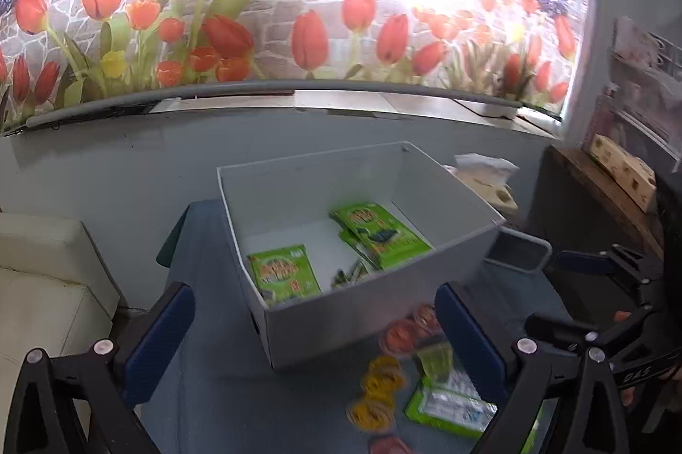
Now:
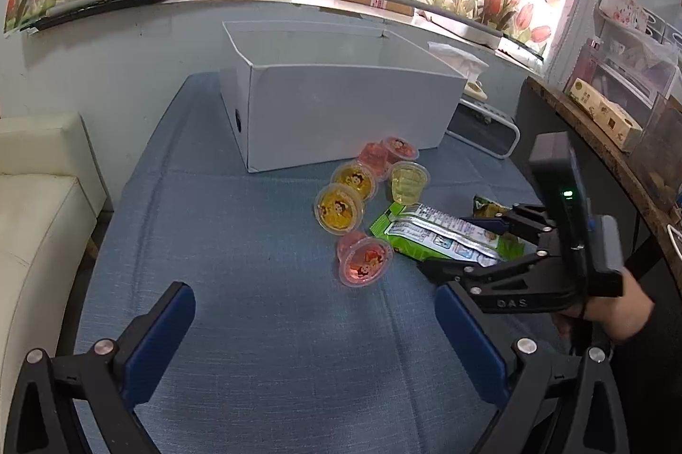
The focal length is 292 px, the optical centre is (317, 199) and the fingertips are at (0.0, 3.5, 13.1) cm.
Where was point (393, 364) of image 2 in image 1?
out of view
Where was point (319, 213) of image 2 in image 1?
[351, 418]
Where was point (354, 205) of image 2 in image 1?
[386, 416]
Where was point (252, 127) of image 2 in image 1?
[271, 346]
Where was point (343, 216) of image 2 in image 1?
[375, 421]
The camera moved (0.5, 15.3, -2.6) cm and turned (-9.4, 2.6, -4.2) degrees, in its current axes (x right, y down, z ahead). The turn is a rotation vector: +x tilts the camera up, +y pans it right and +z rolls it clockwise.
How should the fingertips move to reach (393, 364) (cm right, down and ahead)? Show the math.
Same point in image 1: out of view, so can't triangulate
Depth ≈ 18.9 cm
Right of the camera ≈ 5.7 cm
Down from the camera ≈ 12.4 cm
From the fingertips = (right, down, depth) − fingertips = (5.7, 12.4, 18.9) − (0.0, 3.5, 13.1) = (5.7, 8.9, 5.8) cm
Between the fingers? no
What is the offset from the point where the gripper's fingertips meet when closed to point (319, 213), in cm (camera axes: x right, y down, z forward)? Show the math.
Same point in image 1: (351, 418)
Lens distortion: too large to triangulate
Depth ≈ 27.0 cm
Right of the camera = (x − centre x) × depth ÷ focal length = (319 − 317) × 27.0 ÷ 292 = 0.2 cm
Down from the camera = (y − centre y) × depth ÷ focal length = (213 − 199) × 27.0 ÷ 292 = 1.3 cm
From the fingertips = (right, down, depth) − fingertips = (0.2, 1.3, 27.0) − (0.0, 3.5, 13.1) = (0.2, -2.2, 13.9) cm
Between the fingers? no
